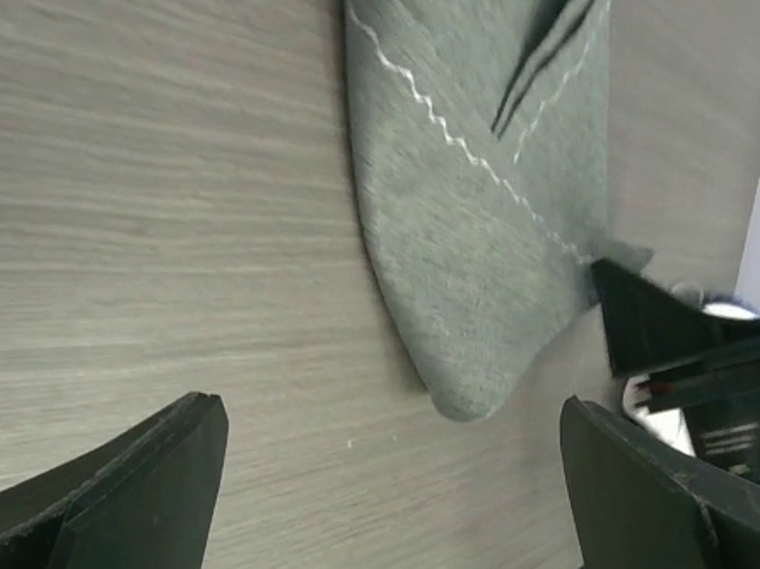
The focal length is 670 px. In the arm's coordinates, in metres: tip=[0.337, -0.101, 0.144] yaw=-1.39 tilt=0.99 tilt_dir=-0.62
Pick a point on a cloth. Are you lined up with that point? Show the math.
Cloth: pixel (479, 11)
Where the gripper would land if lowered vertically: (116, 314)
Gap right in the image ≈ 0.198 m
Gap up in the image ≈ 0.125 m
Image right, in the arm's axes = (cos(yaw), sin(yaw)) = (cos(-1.39), sin(-1.39)) = (0.180, -0.984)
Image up, in the arm's axes = (-sin(yaw), cos(yaw)) = (0.984, 0.180)
Move = gap right × image right + gap up × image up = 0.198 × (0.180, -0.984) + 0.125 × (0.984, 0.180) = (0.159, -0.172) m
Target = tip + move = (0.337, -0.101) + (0.159, -0.172) = (0.496, -0.273) m
Length of the move = √(0.159² + (-0.172)²) = 0.234 m
Lined up (within 0.02 m)? 0.234 ≥ 0.02, so no
